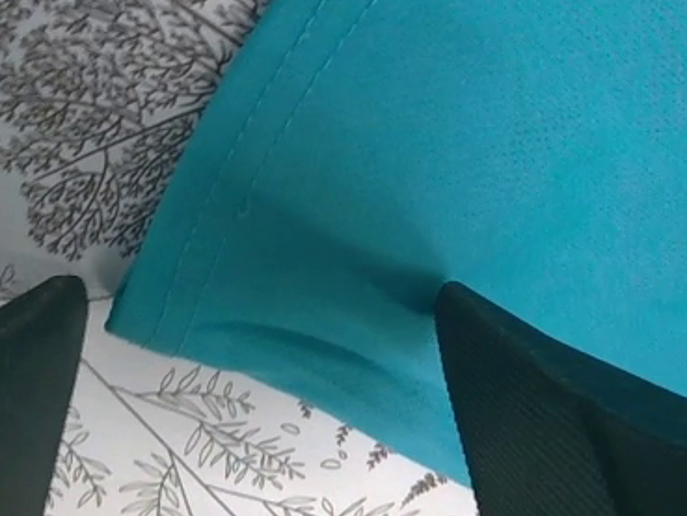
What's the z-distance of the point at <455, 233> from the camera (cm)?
It's about 15cm away.
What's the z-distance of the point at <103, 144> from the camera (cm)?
It's about 13cm away.
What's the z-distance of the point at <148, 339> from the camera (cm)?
It's about 15cm away.
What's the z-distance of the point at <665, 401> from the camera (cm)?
It's about 9cm away.
